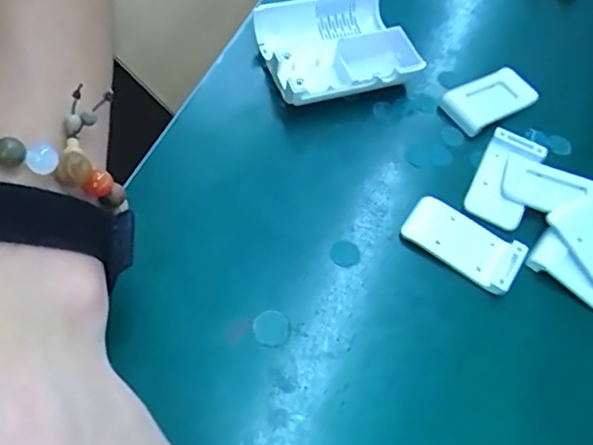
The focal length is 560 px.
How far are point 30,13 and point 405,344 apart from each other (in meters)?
0.201

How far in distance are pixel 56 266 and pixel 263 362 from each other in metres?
0.097

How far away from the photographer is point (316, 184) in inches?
11.48

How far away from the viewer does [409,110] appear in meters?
0.321

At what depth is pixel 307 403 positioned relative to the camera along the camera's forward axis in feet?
0.759

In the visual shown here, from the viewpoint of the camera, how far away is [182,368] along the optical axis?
0.238 metres

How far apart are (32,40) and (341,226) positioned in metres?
0.154

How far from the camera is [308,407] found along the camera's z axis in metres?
0.230

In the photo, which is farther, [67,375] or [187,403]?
[187,403]

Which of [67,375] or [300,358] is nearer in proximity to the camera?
[67,375]

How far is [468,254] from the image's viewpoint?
27.1cm

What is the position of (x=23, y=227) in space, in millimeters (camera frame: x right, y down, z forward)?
(-89, 2, 183)

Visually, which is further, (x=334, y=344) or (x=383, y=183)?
(x=383, y=183)

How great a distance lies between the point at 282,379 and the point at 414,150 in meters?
0.142

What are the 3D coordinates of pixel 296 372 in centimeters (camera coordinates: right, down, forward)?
(0.0, 6.3, 23.8)

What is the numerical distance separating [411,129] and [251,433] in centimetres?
18.1

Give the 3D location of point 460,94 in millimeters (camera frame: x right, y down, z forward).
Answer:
(93, -73, 320)

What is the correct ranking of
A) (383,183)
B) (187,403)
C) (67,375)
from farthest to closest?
(383,183) → (187,403) → (67,375)

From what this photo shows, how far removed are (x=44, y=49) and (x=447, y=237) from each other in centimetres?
19.3

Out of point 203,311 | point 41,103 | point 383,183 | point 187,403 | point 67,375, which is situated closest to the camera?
point 67,375

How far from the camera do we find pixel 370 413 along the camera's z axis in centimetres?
23.2

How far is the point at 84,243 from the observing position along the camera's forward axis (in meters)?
0.194

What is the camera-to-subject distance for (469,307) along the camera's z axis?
0.259m
